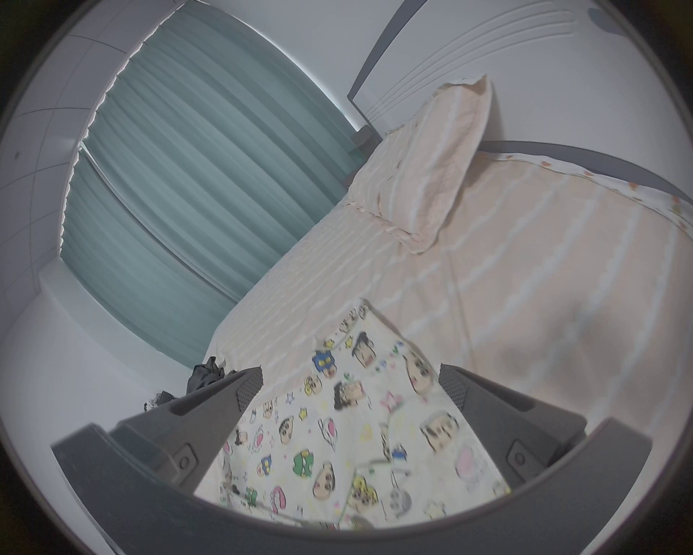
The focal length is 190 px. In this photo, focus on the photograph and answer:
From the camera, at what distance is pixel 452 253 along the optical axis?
299 millimetres

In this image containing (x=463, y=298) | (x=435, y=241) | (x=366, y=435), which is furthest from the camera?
(x=435, y=241)

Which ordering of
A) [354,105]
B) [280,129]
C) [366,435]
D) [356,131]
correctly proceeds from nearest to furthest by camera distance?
[366,435] < [354,105] < [280,129] < [356,131]

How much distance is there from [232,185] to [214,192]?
161 mm

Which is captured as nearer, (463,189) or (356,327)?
(356,327)

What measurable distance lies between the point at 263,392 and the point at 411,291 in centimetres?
42.9

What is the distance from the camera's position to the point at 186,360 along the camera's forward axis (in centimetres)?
180.4

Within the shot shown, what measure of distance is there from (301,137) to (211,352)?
5.499 feet

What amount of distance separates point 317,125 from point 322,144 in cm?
15.4

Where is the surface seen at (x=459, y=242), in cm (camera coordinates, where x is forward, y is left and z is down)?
(30.2, -20.3, -6.3)

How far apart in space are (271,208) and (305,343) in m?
1.243

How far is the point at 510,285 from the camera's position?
0.198 meters

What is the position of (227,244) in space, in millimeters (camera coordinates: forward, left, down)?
(1382, 980, -275)

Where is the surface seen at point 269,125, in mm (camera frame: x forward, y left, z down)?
(1053, 548, -1095)

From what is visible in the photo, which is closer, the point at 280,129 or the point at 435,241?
the point at 435,241

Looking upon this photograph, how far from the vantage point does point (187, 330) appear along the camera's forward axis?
1.628 metres

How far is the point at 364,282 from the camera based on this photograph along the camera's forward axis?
41.5cm

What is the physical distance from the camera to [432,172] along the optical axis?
339mm

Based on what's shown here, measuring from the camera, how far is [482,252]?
25.7 cm

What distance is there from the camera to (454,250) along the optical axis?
0.300 metres

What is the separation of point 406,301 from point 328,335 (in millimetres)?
178

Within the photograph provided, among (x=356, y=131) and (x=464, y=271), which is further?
(x=356, y=131)

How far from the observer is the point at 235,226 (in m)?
1.327
